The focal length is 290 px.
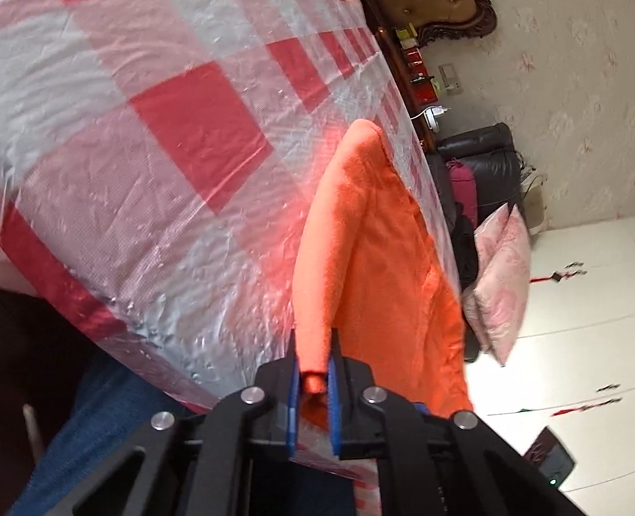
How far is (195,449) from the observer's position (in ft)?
0.204

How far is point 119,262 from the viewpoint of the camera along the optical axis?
71mm

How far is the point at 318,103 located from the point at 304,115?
0.097 feet

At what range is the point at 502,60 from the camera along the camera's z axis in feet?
3.392

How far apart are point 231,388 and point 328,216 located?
94 millimetres

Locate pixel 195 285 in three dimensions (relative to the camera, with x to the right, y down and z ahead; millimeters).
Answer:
(-41, 9, 93)

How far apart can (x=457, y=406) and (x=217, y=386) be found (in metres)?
0.357

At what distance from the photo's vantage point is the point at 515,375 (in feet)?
3.504

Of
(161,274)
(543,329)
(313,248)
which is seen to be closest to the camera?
(161,274)

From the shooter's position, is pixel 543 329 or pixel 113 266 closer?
pixel 113 266

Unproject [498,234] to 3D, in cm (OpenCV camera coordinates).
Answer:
(81.2, -10.9, 113.7)

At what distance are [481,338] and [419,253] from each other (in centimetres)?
116.5

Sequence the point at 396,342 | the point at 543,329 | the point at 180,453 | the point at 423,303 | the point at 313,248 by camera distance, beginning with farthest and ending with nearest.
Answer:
the point at 543,329, the point at 423,303, the point at 396,342, the point at 313,248, the point at 180,453

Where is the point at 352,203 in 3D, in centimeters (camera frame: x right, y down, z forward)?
(2.1, -3.2, 17.0)

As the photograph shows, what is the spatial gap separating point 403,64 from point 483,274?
912 mm

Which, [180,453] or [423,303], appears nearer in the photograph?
[180,453]

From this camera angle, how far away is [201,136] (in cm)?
10.2

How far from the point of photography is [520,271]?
1.033m

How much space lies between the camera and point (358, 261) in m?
0.176

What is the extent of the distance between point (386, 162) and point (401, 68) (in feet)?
3.293

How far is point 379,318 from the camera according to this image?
196 mm

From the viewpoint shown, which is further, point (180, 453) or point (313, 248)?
point (313, 248)

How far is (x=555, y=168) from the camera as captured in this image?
50.64 inches
